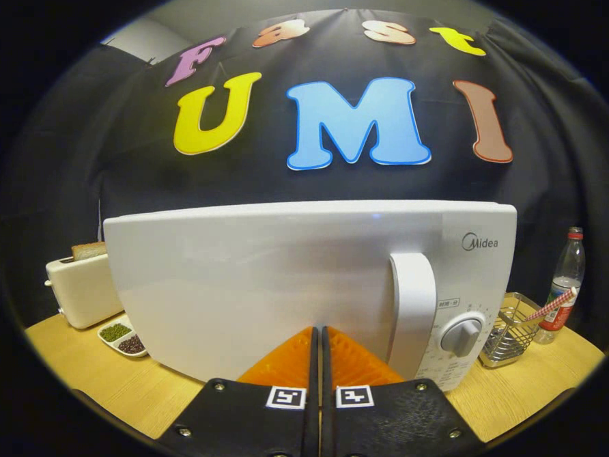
i need the depth for the round grey control knob at (x=461, y=336)
In centimeters, please. Format: JSON
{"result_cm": 11.4}

How far apart are the round grey control knob at (x=461, y=336) and the tall white vertical door handle at (x=412, y=312) in real space, point to point in centimeters? Format: JSON
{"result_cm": 7.4}

Report the depth difference of the closed microwave door at (x=236, y=285) with respect to the tall white vertical door handle at (x=412, y=312). In centimeters, please. Format: JSON
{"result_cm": 4.6}

Tell me the distance from the viewpoint to the surface at (x=256, y=225). In centimeters, please. Format: JSON
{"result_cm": 13.4}

Is the camera more than 20 cm away from the surface at (x=231, y=296)? Format: JSON
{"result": false}

If I'm looking through this camera, how far away is the surface at (x=263, y=389) in centimeters? Format: JSON
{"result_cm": 6.0}

Range to the surface at (x=375, y=183) in centimeters? Format: JSON
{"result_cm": 44.6}

Say the depth of the surface at (x=334, y=126). In centimeters, please. Format: JSON
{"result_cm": 45.3}

